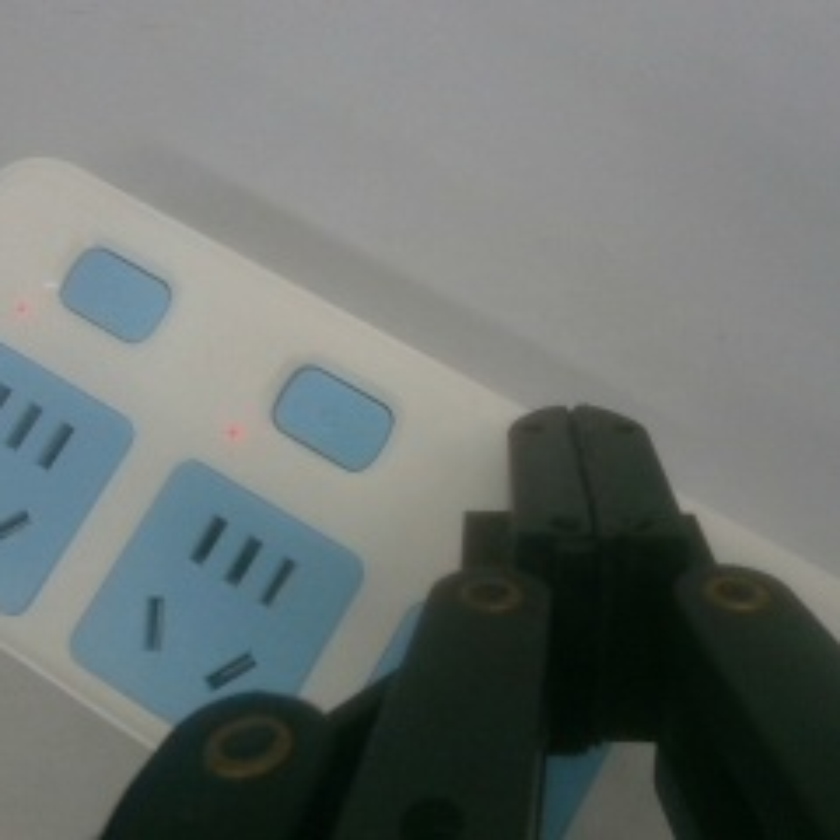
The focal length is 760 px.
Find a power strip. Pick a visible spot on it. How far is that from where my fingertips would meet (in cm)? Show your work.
Where the fingertips would meet: at (563, 464), depth ~ 11.2 cm
Power strip: at (82, 474), depth ~ 11.7 cm
Ahead = object depth - fingertip depth = 11.7 - 11.2 = 0.5 cm
Right of the fingertips ~ -7.4 cm
Down from the fingertips ~ 0.2 cm
Total distance = sqrt(ahead**2 + right**2 + down**2) = sqrt(0.5**2 + (-7.4)**2 + 0.2**2) = 7.4 cm
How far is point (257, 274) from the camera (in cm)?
12.2
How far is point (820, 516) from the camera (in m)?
0.14
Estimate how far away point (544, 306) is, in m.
0.15
